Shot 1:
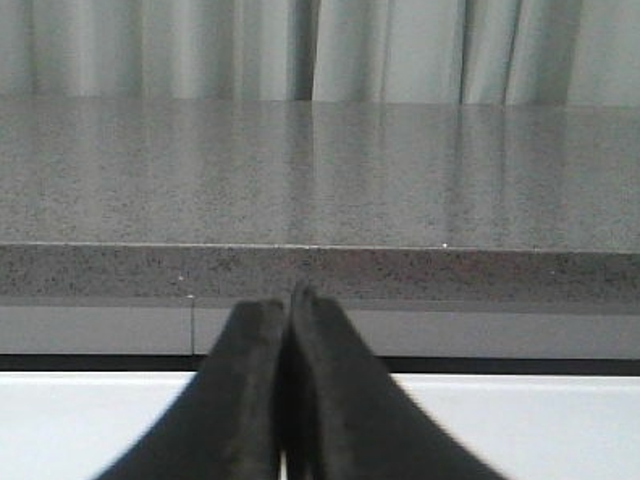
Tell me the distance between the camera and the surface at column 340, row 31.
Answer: 1.067 m
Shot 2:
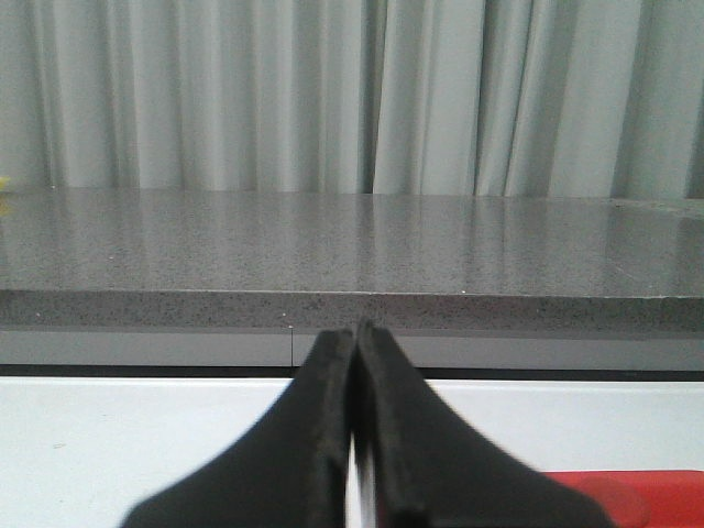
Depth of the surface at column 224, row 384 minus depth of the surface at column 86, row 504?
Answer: 0.170 m
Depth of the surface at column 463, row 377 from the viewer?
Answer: 0.583 m
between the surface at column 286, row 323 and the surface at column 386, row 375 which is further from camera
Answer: the surface at column 286, row 323
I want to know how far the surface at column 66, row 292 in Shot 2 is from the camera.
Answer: 0.549 m
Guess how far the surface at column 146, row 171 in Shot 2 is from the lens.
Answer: 1.110 m
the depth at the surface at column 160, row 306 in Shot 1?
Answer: 0.575 m
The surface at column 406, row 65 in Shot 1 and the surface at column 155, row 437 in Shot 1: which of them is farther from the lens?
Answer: the surface at column 406, row 65 in Shot 1
